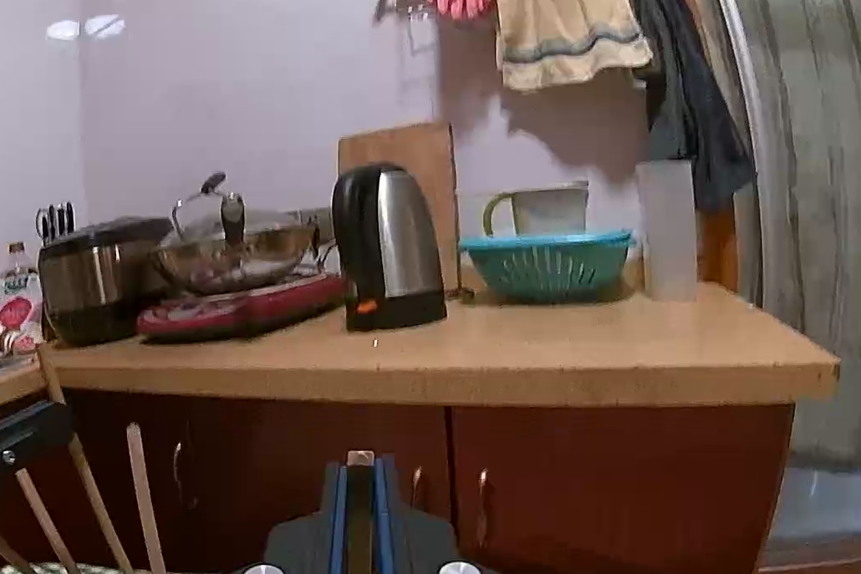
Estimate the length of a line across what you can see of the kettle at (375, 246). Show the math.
Actual span ≈ 13.7 cm
Opposite edges: (339, 251), (435, 238)
Apparent span = √((435 − 339)² + (251 − 238)²) = 97 px
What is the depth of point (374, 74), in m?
1.01
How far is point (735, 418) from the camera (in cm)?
39.2
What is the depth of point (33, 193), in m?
1.29
